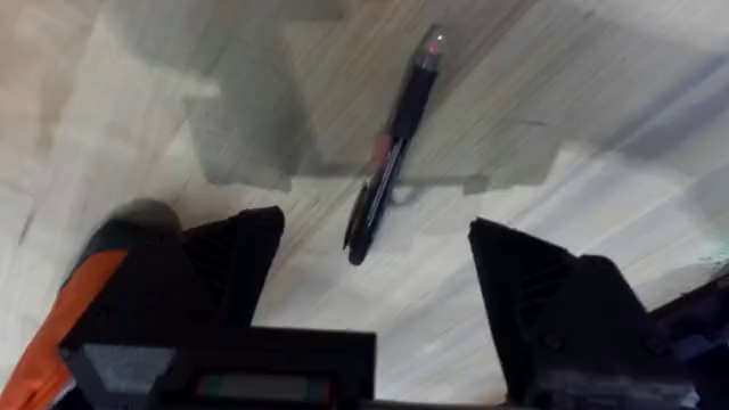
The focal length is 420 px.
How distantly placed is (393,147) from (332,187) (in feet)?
0.138

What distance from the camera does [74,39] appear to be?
0.155m

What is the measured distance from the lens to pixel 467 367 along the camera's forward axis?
0.368 metres

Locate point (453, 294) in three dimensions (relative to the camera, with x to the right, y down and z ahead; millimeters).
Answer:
(59, 66, 290)

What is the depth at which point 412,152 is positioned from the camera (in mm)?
203

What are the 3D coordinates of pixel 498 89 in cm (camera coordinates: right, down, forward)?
(5.7, -4.8, 18.3)

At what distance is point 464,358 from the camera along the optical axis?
1.167 ft

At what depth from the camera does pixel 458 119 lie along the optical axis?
19.2 centimetres

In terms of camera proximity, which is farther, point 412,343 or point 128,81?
point 412,343

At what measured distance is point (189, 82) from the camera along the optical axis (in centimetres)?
17.0

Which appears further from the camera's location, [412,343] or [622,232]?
[412,343]

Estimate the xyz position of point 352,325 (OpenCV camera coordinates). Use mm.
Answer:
(-12, 93, 306)

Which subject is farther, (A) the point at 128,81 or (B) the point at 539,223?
(B) the point at 539,223

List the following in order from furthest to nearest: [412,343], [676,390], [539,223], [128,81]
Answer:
[412,343], [539,223], [128,81], [676,390]

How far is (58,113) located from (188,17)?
74 millimetres

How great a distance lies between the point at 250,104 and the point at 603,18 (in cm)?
14.8

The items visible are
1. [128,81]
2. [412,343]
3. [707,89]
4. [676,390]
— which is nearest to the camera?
[676,390]

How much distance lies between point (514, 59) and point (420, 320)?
0.202 meters

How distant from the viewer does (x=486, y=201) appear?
0.754 feet

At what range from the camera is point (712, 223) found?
259mm

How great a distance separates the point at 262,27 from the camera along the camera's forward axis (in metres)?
0.158

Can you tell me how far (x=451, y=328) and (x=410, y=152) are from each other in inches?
6.92

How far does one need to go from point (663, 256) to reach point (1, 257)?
15.85 inches
